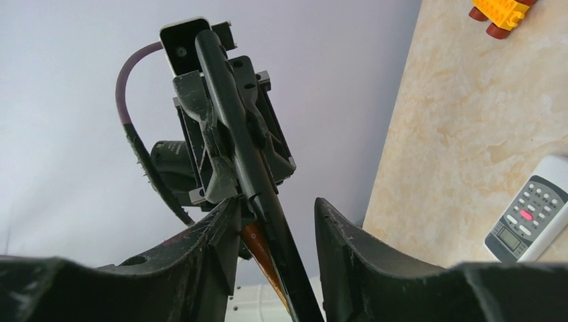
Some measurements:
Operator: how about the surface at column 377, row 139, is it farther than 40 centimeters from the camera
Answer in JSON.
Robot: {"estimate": true}
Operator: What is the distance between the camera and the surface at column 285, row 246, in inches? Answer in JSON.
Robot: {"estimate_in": 4.4}
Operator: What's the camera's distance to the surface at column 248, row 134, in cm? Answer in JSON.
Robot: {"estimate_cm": 12.7}
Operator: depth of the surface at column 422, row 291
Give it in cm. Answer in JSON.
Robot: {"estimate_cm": 4.0}
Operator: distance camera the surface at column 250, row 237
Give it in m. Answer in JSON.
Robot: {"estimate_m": 0.129}
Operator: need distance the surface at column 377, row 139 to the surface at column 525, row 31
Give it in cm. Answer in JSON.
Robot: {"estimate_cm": 40.3}
